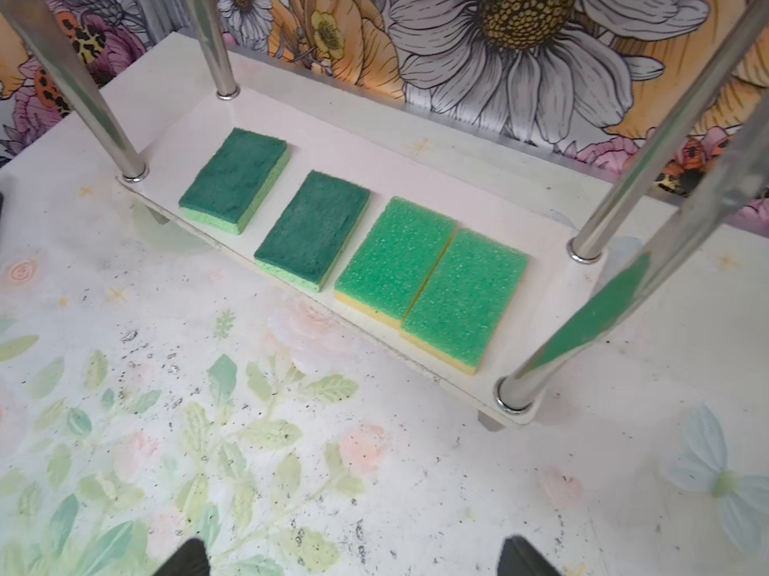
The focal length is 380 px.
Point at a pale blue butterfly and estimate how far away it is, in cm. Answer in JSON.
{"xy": [749, 497], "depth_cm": 32.5}
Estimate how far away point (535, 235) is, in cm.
37.0
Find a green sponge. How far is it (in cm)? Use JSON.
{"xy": [223, 197], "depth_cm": 38.1}
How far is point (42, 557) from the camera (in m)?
0.34
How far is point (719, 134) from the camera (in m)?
0.42
